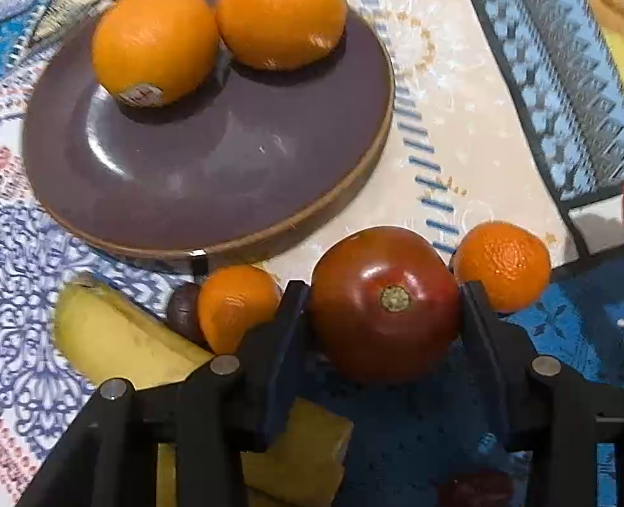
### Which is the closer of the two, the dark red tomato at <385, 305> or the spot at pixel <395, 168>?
The dark red tomato at <385, 305>, I think.

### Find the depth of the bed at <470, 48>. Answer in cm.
Maybe 18.7 cm.

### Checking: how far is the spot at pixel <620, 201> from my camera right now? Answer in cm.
Roughly 16.0 cm.

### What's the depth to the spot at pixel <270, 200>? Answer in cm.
Maybe 15.6 cm.

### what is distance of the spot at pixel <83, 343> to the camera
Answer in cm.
I'd say 11.2 cm.

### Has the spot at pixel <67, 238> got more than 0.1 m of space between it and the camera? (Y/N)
Y.

